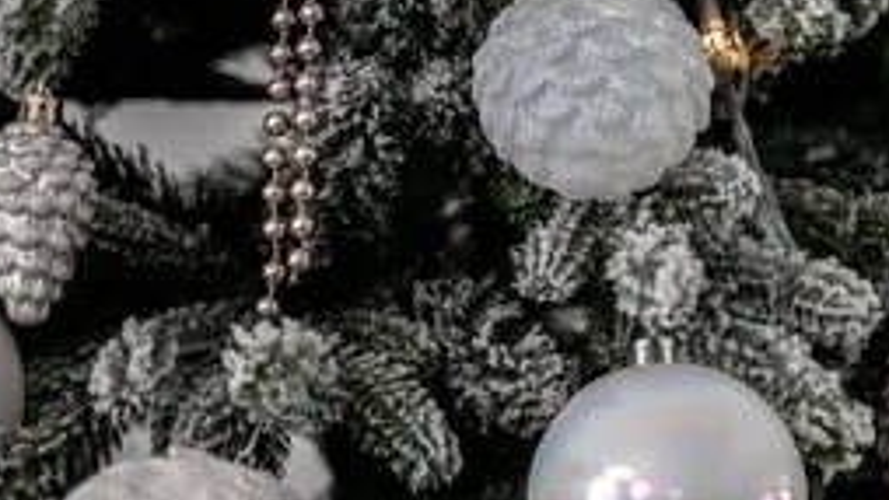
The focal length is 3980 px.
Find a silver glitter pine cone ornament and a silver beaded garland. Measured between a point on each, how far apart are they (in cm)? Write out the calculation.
Silver glitter pine cone ornament: pixel (33, 211), depth ≈ 117.6 cm
Silver beaded garland: pixel (292, 106), depth ≈ 121.1 cm
Gap in the image plane ≈ 7.7 cm
Depth gap = 121.1 - 117.6 = 3.5 cm
Distance = √(gap in the image plane² + depth gap²) = √(7.7² + 3.5²) = 8.5 cm
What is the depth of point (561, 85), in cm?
116.0
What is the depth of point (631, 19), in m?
1.175
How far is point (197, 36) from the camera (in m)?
1.332
